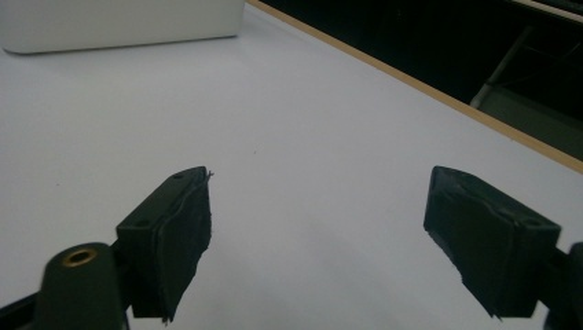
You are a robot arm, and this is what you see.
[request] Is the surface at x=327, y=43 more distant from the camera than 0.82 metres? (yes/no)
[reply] no
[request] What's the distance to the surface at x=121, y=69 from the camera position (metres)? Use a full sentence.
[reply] The camera is separated from the surface at x=121, y=69 by 0.298 metres.
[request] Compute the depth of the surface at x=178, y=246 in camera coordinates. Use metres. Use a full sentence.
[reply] In camera coordinates, the surface at x=178, y=246 has a depth of 0.072 metres.
